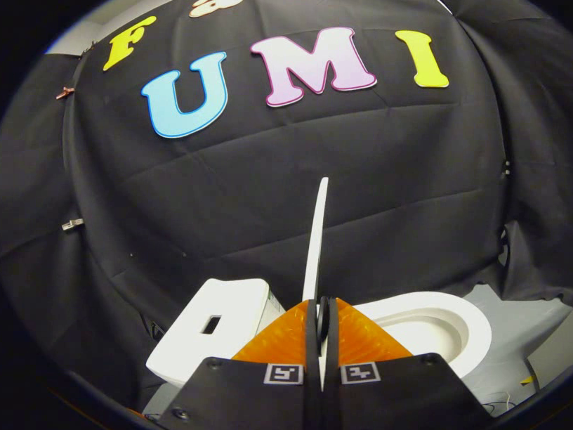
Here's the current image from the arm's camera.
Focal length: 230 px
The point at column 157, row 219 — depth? 74.8cm
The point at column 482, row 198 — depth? 69.0cm
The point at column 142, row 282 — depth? 83.6cm
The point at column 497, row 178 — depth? 65.4cm
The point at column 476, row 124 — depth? 59.3cm
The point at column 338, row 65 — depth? 58.1cm
